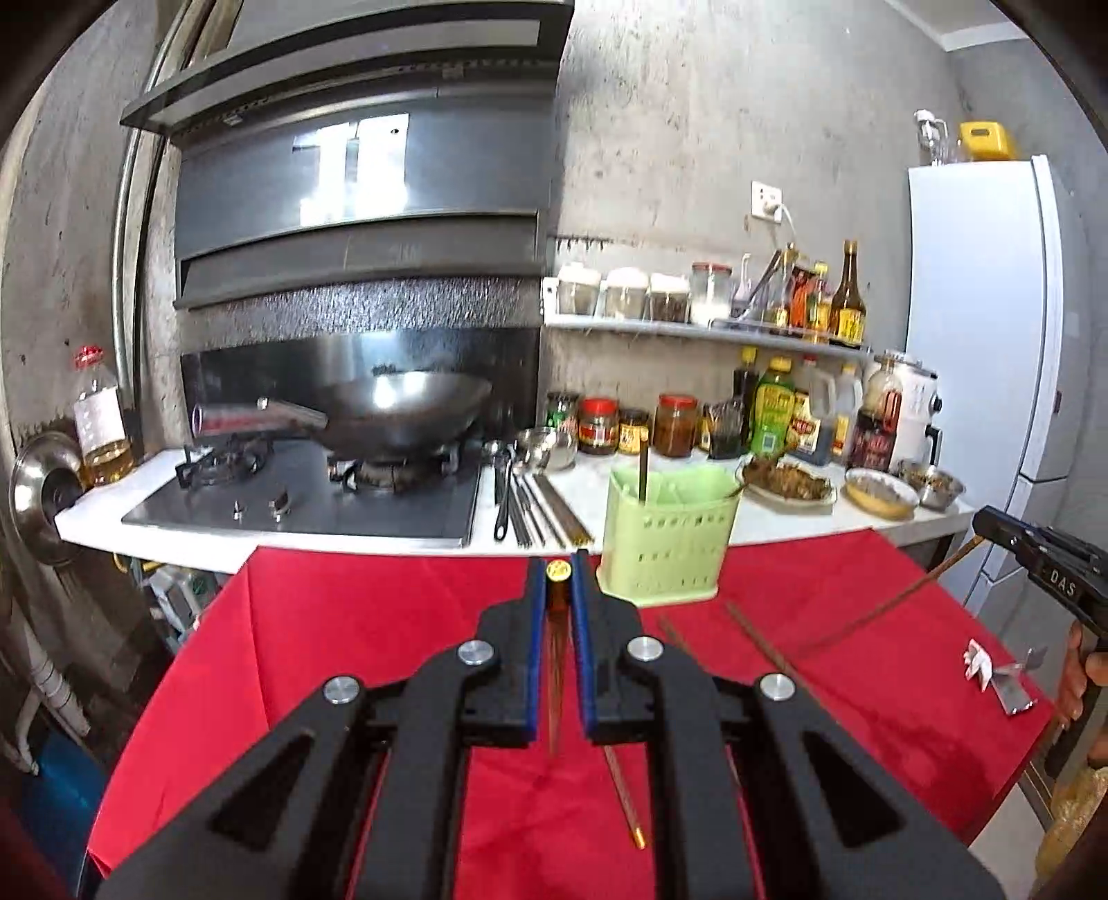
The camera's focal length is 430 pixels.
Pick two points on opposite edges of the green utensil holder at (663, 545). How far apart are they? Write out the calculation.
Real span ≈ 15.8 cm
Edges: (660, 605), (676, 471)
Span in pixels = sqrt((676 - 660)^2 + (605 - 471)^2) = 135 px
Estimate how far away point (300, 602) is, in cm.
41.2
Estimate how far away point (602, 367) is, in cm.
91.1
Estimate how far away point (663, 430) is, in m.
0.906
